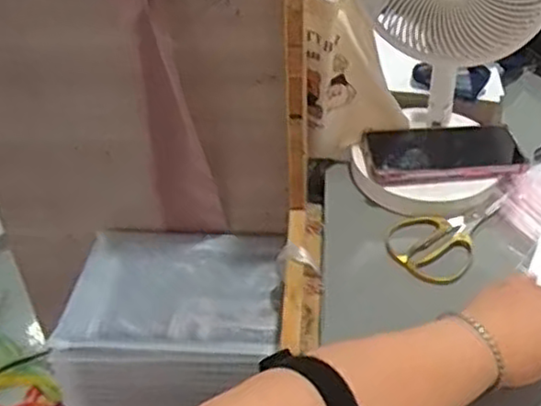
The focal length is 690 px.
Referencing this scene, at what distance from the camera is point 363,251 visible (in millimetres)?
674

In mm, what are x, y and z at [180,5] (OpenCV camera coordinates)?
(-81, -179, 627)

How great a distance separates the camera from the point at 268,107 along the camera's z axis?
71.1 cm

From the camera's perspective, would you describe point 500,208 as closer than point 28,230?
Yes

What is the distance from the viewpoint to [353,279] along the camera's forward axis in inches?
25.91

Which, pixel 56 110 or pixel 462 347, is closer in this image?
pixel 462 347

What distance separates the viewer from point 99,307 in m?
0.727

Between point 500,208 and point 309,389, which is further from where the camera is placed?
point 500,208

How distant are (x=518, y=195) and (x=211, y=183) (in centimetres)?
33.1

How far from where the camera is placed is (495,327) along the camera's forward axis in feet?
1.613

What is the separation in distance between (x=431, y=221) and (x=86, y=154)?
40.7 centimetres

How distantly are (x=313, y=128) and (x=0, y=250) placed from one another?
1.223m

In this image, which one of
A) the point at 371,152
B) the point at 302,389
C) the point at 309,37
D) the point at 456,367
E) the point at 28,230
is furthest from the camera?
the point at 28,230

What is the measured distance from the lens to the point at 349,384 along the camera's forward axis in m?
0.390

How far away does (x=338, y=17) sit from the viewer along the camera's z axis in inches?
25.53

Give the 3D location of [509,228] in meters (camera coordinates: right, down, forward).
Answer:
(0.239, 0.026, 0.672)

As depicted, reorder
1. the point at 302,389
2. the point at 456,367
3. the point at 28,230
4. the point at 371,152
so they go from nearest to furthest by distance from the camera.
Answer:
1. the point at 302,389
2. the point at 456,367
3. the point at 371,152
4. the point at 28,230

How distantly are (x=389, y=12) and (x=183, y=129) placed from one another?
0.789 ft

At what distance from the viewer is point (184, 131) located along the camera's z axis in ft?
2.345

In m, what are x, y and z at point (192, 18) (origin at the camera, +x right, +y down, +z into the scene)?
(-0.072, -0.171, 0.643)

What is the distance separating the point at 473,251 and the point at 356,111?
0.195m

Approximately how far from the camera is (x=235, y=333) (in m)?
0.697

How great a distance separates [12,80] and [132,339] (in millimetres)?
298
